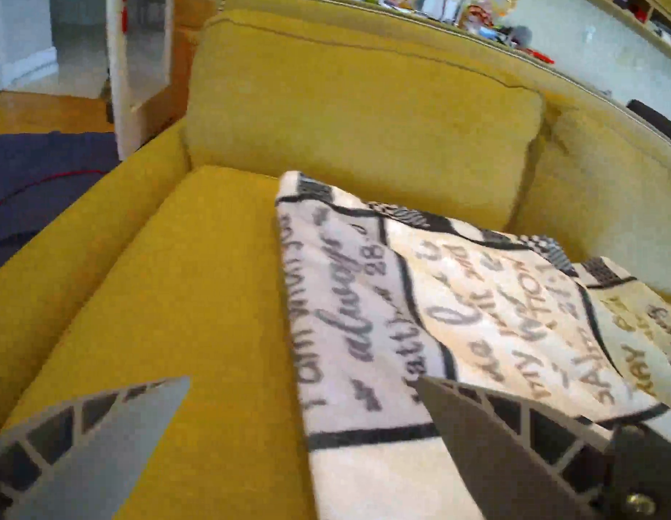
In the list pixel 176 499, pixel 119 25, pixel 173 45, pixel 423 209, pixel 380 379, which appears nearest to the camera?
pixel 176 499

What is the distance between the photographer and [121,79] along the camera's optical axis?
1.43 metres

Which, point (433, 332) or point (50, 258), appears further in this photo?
point (50, 258)

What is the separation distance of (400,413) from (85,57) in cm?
387.8

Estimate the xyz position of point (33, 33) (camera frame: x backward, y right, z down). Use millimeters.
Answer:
(-2203, -2384, -1879)

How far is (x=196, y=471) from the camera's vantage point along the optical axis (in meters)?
0.22

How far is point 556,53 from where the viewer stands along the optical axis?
1.93m

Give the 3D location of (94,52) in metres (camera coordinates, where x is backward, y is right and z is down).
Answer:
(-2.755, -2.152, -1.928)

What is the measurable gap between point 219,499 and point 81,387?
0.500 ft

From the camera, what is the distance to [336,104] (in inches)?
23.41

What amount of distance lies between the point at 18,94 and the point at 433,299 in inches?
126.84

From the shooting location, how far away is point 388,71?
59.3 cm

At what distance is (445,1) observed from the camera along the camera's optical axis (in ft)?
5.77

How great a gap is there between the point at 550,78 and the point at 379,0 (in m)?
1.23

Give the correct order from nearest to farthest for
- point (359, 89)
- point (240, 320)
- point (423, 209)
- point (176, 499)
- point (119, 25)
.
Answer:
point (176, 499), point (240, 320), point (359, 89), point (423, 209), point (119, 25)

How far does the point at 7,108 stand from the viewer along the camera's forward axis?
6.254 ft

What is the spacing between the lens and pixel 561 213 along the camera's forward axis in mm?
693

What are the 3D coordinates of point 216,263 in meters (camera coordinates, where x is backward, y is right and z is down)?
(-0.385, -0.132, 0.003)

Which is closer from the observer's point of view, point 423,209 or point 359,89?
point 359,89

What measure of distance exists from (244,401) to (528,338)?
307 mm

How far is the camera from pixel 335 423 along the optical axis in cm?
24.9

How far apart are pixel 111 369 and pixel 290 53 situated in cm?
55.9

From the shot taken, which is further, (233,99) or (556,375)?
(233,99)
